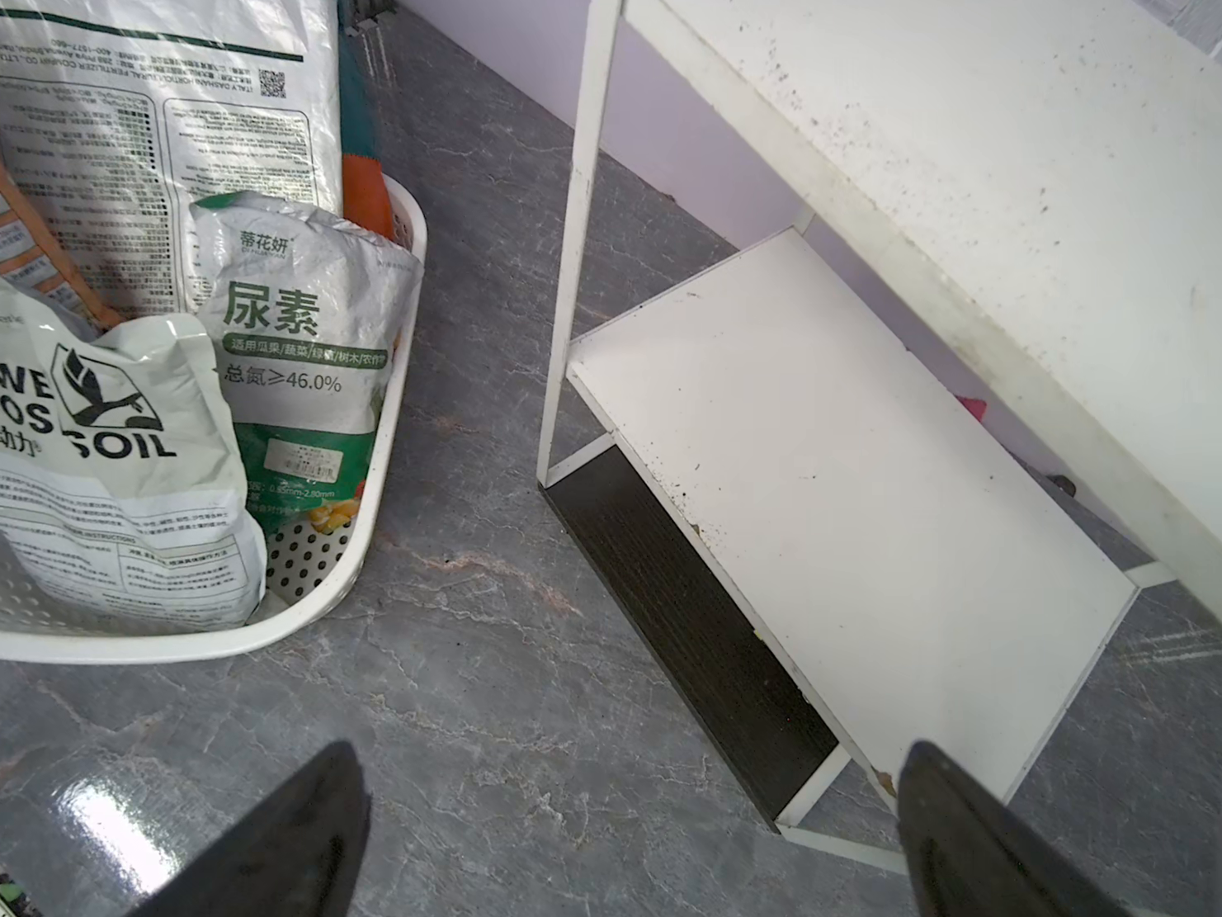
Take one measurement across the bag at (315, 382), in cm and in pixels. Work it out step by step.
Physical size: about 20.2 cm
Edges: (304, 204), (326, 531)
Size in the image = sqrt((326 - 304)^2 + (531 - 204)^2) = 328 px
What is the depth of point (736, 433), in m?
0.303
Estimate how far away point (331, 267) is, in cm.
30.8
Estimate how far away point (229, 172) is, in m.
0.324
